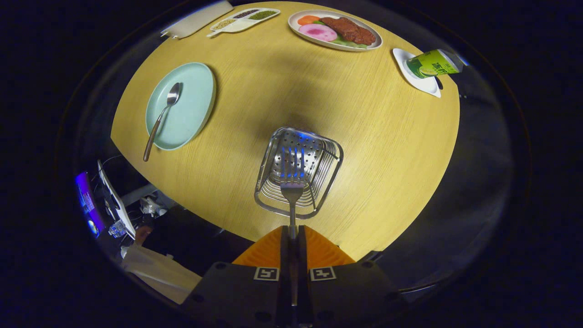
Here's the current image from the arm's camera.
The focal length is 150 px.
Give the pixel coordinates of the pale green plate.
(191, 98)
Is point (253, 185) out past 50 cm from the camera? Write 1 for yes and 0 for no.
0
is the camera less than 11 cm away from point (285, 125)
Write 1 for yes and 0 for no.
0
